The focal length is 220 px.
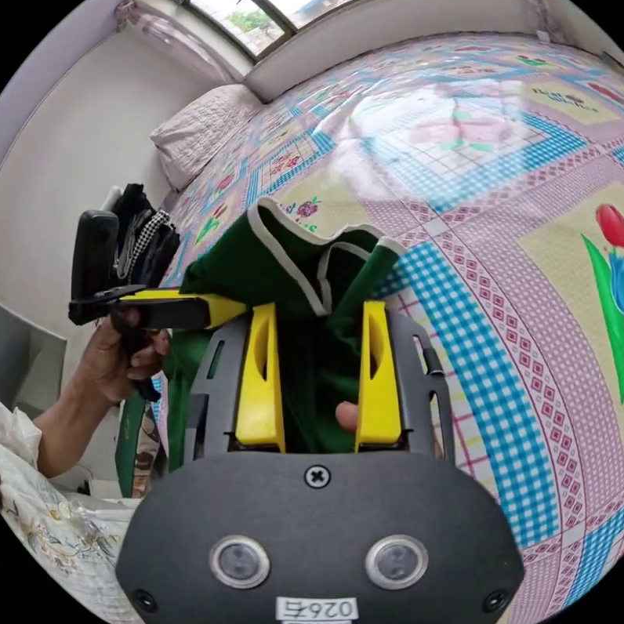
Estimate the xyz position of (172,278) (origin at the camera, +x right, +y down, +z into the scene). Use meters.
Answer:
(-0.415, -0.097, 0.583)

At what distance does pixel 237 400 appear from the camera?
0.235 ft

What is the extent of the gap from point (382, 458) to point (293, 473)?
0.074 ft

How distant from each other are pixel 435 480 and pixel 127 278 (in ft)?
3.930

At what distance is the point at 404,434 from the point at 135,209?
3.700 feet

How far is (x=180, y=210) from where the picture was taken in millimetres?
1118

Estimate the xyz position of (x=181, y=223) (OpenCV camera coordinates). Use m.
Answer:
(-0.624, -0.416, 0.901)

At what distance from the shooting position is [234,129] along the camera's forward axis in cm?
144.5

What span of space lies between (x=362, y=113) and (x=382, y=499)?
1.831 ft

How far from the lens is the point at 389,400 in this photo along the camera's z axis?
68mm

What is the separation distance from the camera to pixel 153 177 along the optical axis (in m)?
1.586

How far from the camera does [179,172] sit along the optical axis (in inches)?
55.74

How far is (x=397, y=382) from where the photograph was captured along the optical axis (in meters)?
0.073

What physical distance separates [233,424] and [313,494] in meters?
0.035

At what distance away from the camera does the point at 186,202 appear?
1.105 m

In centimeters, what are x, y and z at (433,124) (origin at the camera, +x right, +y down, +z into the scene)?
(16.6, -26.2, 21.0)

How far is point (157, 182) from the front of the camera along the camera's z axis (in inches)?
64.36
